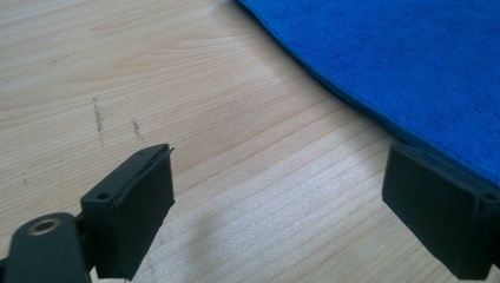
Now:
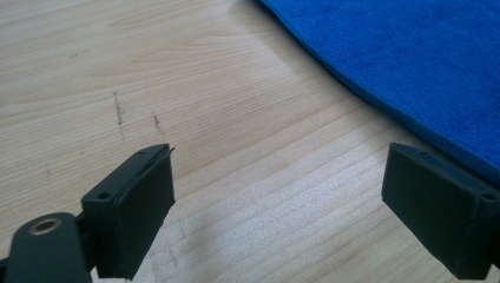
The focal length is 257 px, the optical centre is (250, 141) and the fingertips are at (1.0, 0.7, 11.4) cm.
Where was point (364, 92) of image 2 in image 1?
[343, 93]
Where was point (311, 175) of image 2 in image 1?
[290, 177]
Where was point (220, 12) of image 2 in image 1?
[202, 15]
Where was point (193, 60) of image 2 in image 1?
[174, 64]
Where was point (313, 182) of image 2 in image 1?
[291, 184]
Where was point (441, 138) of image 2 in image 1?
[416, 138]
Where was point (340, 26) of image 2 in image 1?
[321, 27]
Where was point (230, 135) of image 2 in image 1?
[210, 138]
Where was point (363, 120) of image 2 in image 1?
[343, 121]
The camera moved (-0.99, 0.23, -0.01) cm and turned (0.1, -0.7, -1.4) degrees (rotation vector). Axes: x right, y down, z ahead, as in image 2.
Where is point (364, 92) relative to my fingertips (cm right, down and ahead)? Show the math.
Same point in image 1: (343, 93)
Lens distortion: small
With the camera's turn undone = (343, 93) rotated by (-0.1, 0.7, 1.4) degrees = (348, 96)
Shift in x = 348 - 364 = -16 px
Pixels from centre = 348 - 250 = 98 px
Depth = (focal length * move right - pixels from centre * move ahead) / shift = (257 * (-0.99) - 98 * (-0.01)) / (-16) = (-254.43 - (-0.98)) / (-16) = -253.45 / (-16) = 15.8 cm
Right of the camera = (x - centre x) * depth / focal length = (364 - 250) * 15.8 / 257 = 7.0 cm
Down from the camera = (y - centre y) * depth / focal length = (92 - 141) * 15.8 / 257 = -3.0 cm
Offset = (right, down, depth) - fingertips = (7.0, -3.0, 15.8) - (1.0, 0.7, 11.4) = (6.0, -3.7, 4.4) cm
Would the fingertips close on that exact spot? no
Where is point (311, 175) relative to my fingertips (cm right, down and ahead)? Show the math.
Same point in image 1: (290, 177)
Lens distortion: small
With the camera's turn undone = (290, 177) rotated by (-0.1, 0.7, 1.4) degrees = (292, 179)
Shift in x = 292 - 311 = -19 px
Pixels from centre = 292 - 250 = 42 px
Depth = (focal length * move right - pixels from centre * move ahead) / shift = (257 * (-0.99) - 42 * (-0.01)) / (-19) = (-254.43 - (-0.42)) / (-19) = -254.01 / (-19) = 13.4 cm
Right of the camera = (x - centre x) * depth / focal length = (311 - 250) * 13.4 / 257 = 3.2 cm
Down from the camera = (y - centre y) * depth / focal length = (175 - 141) * 13.4 / 257 = 1.8 cm
Offset = (right, down, depth) - fingertips = (3.2, 1.8, 13.4) - (1.0, 0.7, 11.4) = (2.2, 1.1, 2.0) cm
Would the fingertips close on that exact spot? no
